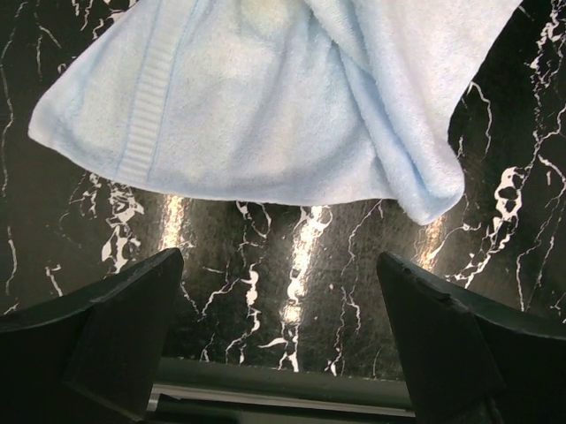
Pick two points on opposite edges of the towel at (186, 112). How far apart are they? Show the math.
Real span ~ 29.1 cm
Opposite edges: (34, 112), (452, 112)
Span in the image = 452 - 34 = 418 px
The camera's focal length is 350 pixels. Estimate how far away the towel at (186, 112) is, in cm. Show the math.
Depth = focal length * real span / span in the image = 350 * 29.1 / 418 = 24.4 cm
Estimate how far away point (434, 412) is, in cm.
9.5
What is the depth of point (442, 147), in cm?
23.2
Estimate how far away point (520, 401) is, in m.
0.06
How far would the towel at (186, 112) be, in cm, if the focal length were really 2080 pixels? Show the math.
Depth = focal length * real span / span in the image = 2080 * 29.1 / 418 = 144.8 cm
